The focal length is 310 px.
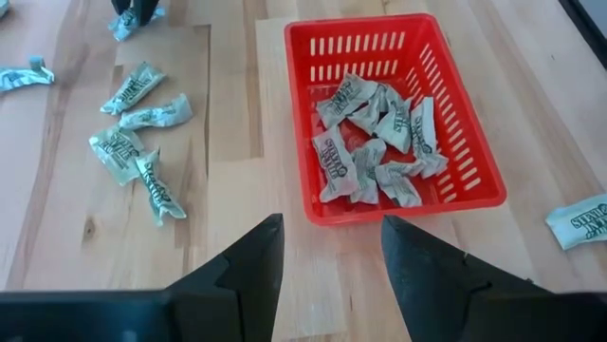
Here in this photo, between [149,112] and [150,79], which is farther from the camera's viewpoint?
[150,79]

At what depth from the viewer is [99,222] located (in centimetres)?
21.9

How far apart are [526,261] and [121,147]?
305 millimetres

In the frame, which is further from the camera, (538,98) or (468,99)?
(538,98)

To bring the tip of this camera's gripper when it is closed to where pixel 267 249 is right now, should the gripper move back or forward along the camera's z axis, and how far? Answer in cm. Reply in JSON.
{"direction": "back", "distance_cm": 3.2}

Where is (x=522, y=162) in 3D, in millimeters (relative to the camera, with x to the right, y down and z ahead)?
(172, -9, 243)

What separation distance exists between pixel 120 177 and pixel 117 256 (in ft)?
0.19

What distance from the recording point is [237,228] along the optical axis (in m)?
0.22

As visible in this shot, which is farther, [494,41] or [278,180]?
[494,41]

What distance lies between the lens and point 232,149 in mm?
246

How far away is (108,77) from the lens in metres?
0.28

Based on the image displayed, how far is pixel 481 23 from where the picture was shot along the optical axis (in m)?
0.31

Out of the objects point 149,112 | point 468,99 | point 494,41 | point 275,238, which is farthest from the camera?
point 494,41

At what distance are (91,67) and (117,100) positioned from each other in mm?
59

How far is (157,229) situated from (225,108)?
0.366ft

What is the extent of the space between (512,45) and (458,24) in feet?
0.18

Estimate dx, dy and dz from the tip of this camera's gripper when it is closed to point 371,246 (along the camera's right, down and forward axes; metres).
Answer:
(0.035, 0.031, 0.104)

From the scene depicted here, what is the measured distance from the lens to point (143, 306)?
3.4 cm

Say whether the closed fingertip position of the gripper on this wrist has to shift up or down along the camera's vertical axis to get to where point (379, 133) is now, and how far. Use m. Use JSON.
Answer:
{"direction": "up", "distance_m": 0.051}

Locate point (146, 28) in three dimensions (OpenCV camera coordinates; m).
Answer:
(-0.159, -0.145, 0.303)

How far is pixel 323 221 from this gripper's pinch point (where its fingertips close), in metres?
0.05

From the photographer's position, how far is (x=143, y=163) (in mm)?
219

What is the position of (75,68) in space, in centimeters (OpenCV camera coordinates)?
(-21.3, -9.7, 28.0)

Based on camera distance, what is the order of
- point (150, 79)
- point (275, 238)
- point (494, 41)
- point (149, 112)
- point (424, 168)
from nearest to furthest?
1. point (275, 238)
2. point (424, 168)
3. point (149, 112)
4. point (150, 79)
5. point (494, 41)

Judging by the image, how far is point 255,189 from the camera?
0.23 m

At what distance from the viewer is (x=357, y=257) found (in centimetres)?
21.1

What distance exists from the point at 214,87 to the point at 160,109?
5.1 centimetres
